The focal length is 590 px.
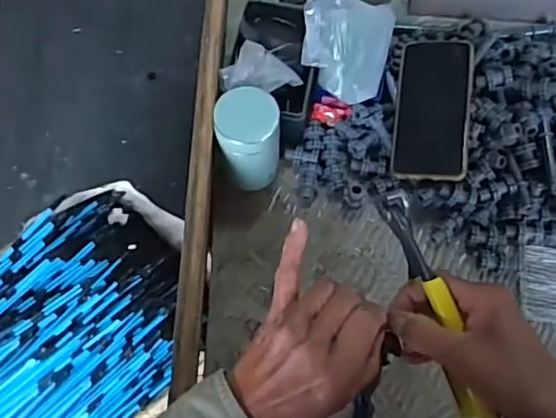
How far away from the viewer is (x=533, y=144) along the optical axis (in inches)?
24.80

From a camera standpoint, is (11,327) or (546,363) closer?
(546,363)

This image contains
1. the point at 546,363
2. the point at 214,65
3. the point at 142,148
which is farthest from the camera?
the point at 142,148

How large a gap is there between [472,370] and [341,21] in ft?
1.364

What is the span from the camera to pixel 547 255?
0.623 meters

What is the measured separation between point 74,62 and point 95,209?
0.946 meters

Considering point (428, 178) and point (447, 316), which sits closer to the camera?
point (447, 316)

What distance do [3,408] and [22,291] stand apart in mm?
125

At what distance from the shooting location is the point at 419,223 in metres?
0.644

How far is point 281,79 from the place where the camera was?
61.3 centimetres

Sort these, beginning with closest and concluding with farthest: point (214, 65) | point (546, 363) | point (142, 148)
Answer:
point (546, 363) → point (214, 65) → point (142, 148)

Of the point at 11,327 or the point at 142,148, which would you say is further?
the point at 142,148

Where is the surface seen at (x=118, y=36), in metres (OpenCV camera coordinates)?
(-0.422, -0.454, 1.557)

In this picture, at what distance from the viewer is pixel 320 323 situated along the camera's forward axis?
354 millimetres

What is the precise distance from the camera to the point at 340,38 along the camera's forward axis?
25.44 inches

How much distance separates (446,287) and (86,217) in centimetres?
49.0

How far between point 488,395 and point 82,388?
17.28 inches

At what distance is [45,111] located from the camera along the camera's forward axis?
149.9 cm

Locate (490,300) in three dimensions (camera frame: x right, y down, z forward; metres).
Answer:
(0.129, 0.055, 0.359)

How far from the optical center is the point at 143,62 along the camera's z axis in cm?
151.8

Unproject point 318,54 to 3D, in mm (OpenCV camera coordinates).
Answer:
(42, -161, 616)

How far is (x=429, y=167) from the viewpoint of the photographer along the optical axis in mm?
618

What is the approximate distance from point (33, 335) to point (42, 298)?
0.045 meters
